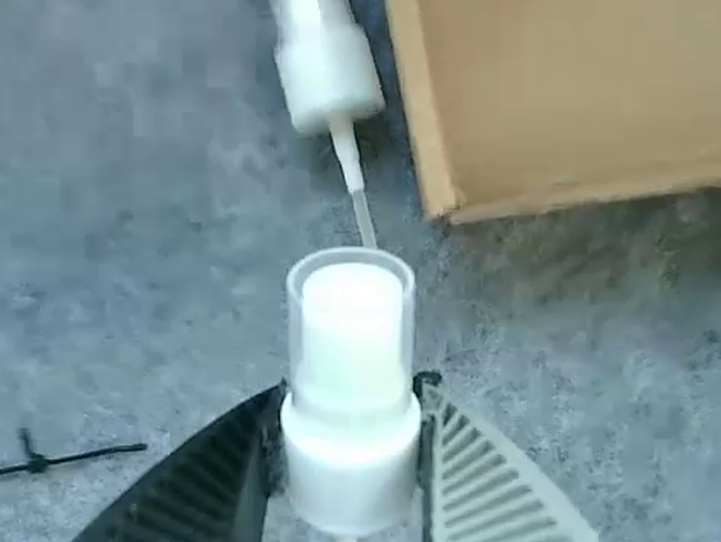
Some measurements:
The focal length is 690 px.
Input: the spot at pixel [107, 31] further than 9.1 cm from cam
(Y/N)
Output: Y.
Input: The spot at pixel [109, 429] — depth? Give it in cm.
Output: 19.4 cm.
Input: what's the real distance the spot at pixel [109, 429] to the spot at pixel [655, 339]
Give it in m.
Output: 0.150 m.
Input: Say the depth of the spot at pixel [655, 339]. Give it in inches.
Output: 7.0 in.
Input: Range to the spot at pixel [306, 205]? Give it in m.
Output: 0.181 m.
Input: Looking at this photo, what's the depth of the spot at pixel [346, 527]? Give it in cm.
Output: 12.1 cm.
